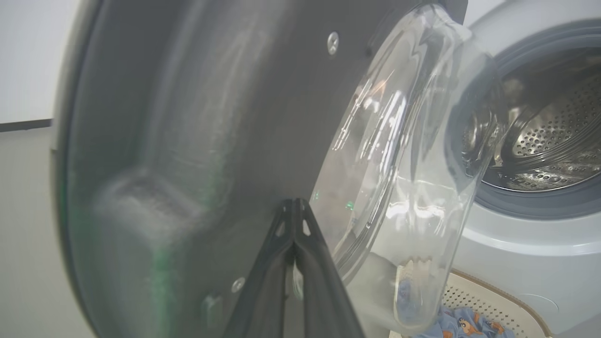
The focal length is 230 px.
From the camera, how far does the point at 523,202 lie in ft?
1.442

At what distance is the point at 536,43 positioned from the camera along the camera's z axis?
0.310 m

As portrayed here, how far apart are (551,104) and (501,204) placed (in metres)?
0.384

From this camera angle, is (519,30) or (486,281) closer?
(519,30)

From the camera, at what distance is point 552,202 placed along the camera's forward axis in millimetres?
418

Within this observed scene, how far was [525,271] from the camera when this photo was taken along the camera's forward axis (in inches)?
18.92

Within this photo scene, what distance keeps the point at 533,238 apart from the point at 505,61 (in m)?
0.364

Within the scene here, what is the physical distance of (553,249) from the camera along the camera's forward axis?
0.437 m

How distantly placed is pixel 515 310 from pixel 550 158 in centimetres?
45.8

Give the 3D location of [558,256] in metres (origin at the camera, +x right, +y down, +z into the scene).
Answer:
(0.511, 0.149, 0.430)

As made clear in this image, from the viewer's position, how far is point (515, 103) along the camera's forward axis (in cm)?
61.2

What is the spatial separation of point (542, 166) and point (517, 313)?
447mm

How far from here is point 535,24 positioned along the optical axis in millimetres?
299

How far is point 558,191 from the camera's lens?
16.87 inches

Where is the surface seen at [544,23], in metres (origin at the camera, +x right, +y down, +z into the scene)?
(0.338, -0.221, 0.294)

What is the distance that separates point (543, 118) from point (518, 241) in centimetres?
38.8

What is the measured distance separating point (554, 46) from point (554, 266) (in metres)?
0.425

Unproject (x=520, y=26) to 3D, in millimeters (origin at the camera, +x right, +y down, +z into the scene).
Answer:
(313, -223, 308)

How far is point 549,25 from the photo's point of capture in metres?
0.293
